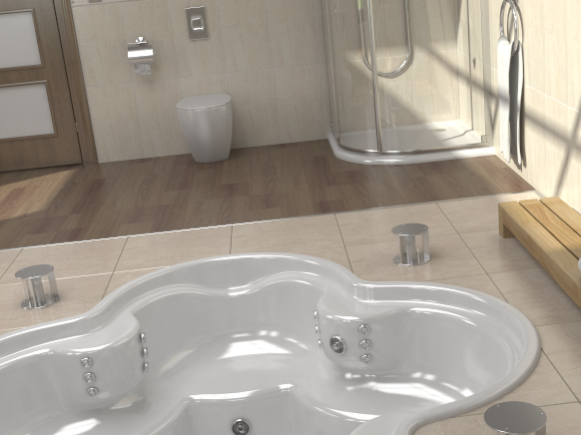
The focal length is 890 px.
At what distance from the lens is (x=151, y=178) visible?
538 cm

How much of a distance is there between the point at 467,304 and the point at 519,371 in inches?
24.3

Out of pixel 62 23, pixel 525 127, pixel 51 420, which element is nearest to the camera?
pixel 51 420

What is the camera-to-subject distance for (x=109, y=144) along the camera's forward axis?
5.88m

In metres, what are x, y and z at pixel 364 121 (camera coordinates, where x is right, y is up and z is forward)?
(0.43, 0.56, 5.15)

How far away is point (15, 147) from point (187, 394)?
297 cm

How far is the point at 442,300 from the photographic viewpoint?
10.6ft

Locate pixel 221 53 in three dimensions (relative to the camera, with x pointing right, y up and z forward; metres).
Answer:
(-0.44, 1.06, 5.74)

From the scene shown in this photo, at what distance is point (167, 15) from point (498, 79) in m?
2.23

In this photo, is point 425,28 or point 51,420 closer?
point 51,420

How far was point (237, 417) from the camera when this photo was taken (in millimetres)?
3498

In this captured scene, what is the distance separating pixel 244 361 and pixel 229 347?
4.1 inches

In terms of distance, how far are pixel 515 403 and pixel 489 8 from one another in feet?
10.4

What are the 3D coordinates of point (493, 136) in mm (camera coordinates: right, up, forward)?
(1173, 470, 5068)

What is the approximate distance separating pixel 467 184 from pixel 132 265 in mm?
1785

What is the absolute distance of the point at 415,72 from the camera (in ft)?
16.2

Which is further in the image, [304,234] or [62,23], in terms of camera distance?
[62,23]

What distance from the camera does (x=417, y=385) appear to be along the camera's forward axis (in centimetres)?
330

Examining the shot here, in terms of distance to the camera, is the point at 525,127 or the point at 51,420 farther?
the point at 525,127

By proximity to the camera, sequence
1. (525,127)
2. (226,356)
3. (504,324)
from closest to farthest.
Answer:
(504,324) → (226,356) → (525,127)

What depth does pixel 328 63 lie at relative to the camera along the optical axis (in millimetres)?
5537

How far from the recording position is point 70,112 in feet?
19.1

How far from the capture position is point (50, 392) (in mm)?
3285
